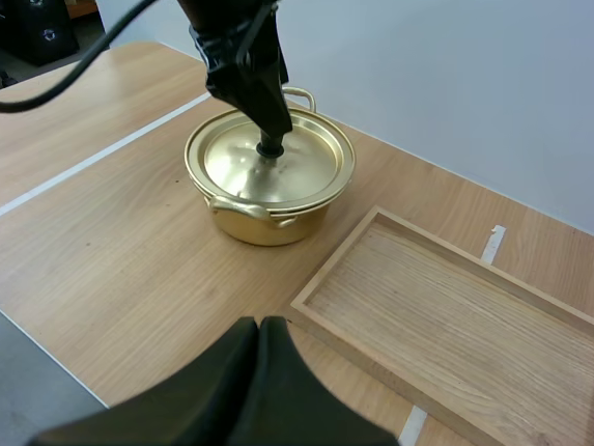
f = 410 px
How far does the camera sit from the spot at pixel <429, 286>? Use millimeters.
392 mm.
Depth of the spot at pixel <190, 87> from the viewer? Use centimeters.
62.7 cm.
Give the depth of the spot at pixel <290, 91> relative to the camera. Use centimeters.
47.0 cm.
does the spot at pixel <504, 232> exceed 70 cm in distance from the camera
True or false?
False.
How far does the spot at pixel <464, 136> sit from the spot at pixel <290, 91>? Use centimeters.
22.0 cm.
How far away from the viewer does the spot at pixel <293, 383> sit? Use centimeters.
7.7 cm.
